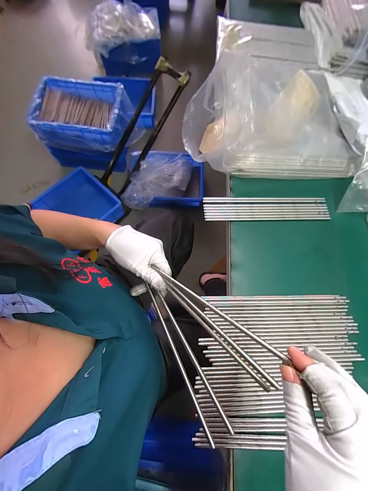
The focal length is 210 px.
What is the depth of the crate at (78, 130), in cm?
102.2
